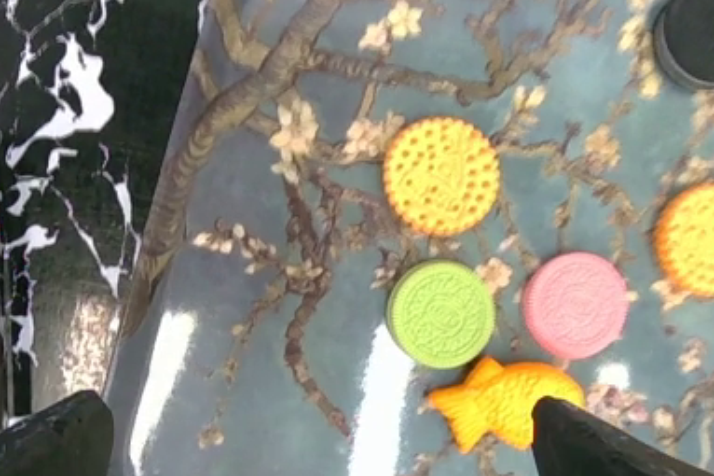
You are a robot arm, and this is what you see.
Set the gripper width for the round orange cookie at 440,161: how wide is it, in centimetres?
It measures about 4.7 cm.
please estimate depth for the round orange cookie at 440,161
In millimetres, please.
Around 295 mm.
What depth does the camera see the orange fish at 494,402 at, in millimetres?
Around 296 mm.
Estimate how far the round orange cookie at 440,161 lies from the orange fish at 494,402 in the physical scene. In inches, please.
Estimated: 3.9 in.
